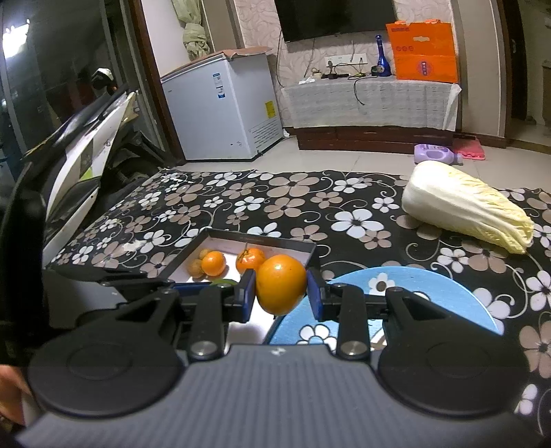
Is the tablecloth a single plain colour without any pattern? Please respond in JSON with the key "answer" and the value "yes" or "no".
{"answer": "no"}
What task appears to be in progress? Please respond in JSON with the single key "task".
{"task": "moving an orange fruit with a gripper between a tray and a blue plate"}
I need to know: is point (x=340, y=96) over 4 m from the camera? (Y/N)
N
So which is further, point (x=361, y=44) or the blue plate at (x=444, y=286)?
That's point (x=361, y=44).
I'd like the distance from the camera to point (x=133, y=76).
Approximately 1.93 m.
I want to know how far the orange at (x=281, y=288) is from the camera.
I'd estimate 0.13 m.
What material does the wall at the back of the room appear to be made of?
The wall appears to be made of brick.
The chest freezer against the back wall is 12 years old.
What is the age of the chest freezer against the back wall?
12 years
